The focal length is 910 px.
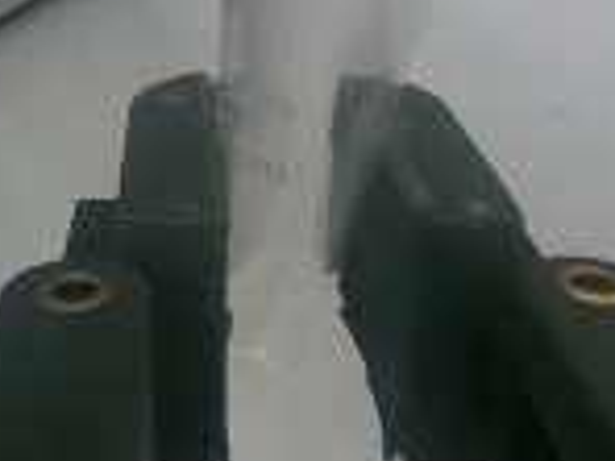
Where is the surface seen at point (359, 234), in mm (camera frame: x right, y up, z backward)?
(5, 0, -93)

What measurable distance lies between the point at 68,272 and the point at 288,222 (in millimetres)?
25

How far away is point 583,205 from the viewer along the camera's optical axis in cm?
22.6

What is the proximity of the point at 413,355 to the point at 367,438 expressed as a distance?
120 millimetres

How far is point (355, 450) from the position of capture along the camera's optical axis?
0.196 metres

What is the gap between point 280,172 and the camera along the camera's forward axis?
0.085 meters

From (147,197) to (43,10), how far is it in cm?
22.0

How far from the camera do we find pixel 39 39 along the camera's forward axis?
271mm

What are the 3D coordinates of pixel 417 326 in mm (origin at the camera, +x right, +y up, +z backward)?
(9, -8, -81)

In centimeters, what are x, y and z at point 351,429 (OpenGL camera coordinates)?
(0.9, -4.2, -19.9)

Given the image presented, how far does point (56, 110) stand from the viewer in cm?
25.5

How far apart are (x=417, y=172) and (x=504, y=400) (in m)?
0.021

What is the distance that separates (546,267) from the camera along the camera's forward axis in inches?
3.12

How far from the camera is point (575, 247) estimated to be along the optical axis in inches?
8.65

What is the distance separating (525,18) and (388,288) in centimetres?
19.5

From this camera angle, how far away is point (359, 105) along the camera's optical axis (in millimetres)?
79

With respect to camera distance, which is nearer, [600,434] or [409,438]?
[600,434]

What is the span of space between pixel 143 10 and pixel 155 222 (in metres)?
0.212

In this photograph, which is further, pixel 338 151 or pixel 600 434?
pixel 338 151

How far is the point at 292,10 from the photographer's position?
0.230 ft
